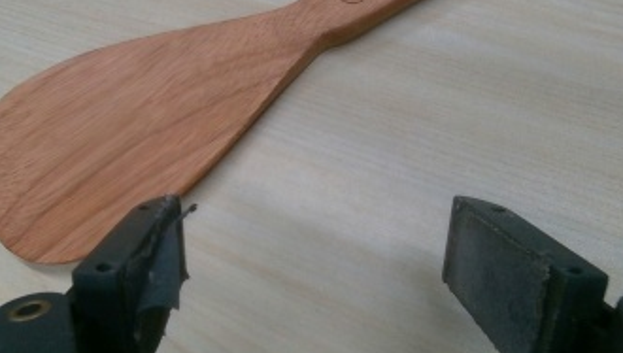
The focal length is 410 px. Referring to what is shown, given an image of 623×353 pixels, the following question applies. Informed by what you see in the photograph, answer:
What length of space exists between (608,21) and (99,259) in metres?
0.172

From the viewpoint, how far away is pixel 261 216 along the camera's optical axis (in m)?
0.138

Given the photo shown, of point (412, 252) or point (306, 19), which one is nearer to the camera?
point (412, 252)

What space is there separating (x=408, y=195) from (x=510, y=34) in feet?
0.226

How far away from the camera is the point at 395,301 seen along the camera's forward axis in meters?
0.126

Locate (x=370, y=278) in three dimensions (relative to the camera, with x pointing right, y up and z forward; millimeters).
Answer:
(18, -32, 128)

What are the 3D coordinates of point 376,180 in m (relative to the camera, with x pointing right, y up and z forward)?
(0.021, -0.001, 0.138)

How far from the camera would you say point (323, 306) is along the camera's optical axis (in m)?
0.127

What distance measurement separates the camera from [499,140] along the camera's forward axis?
0.457 ft

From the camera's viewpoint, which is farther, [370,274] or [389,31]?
[389,31]

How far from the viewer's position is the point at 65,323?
2.18 inches

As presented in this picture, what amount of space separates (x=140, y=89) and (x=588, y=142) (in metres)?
0.157

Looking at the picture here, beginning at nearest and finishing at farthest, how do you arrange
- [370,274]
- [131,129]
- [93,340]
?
[93,340] → [370,274] → [131,129]

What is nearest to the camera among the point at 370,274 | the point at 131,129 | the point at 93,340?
the point at 93,340

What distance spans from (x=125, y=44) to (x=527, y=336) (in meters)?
0.166

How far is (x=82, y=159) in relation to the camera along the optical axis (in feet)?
0.478

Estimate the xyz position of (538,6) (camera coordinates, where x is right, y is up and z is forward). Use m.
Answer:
(0.080, 0.060, 0.153)

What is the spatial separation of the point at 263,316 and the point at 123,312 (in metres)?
0.071

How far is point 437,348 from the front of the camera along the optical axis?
0.121 meters

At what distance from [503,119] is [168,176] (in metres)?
0.114

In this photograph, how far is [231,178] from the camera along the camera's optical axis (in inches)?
5.63

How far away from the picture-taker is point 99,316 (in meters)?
0.061

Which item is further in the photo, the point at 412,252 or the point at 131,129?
the point at 131,129
